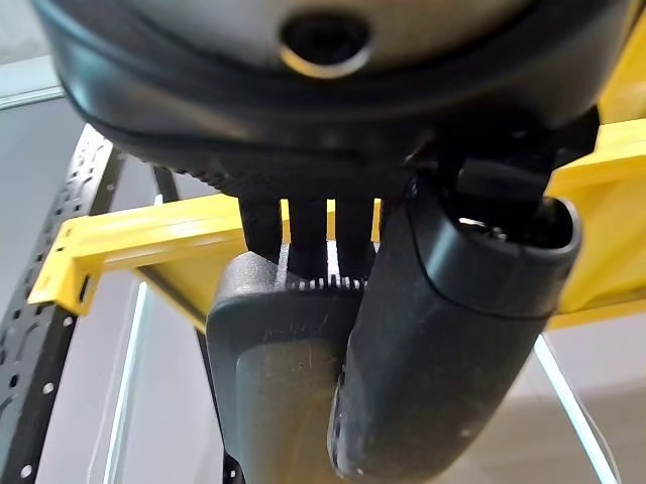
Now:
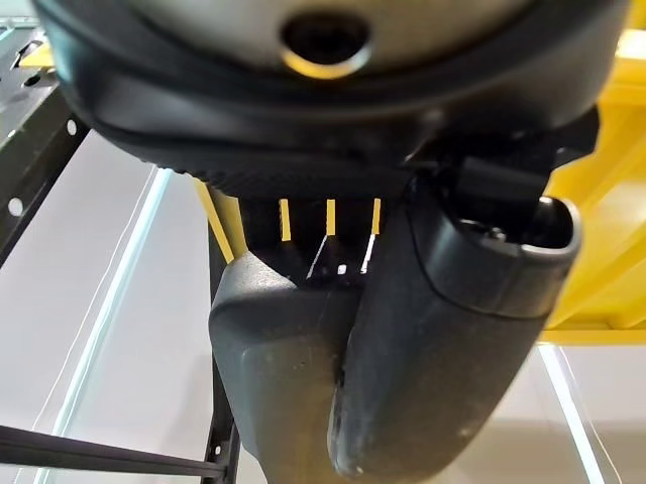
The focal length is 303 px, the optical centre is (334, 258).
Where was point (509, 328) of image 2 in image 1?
on the gripper
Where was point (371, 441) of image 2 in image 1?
on the gripper
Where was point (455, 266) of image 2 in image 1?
on the gripper
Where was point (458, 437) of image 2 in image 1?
on the gripper
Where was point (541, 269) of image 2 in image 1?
on the gripper
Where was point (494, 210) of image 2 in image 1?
on the gripper
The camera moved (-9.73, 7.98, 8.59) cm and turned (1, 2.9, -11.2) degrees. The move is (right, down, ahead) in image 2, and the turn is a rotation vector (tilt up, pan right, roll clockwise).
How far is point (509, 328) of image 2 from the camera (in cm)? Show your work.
Same point in image 1: it moves with the camera, so can't triangulate
Depth by eye: about 6.8 cm
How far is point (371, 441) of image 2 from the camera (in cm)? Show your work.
Same point in image 1: it moves with the camera, so can't triangulate
Depth by eye: about 9.8 cm
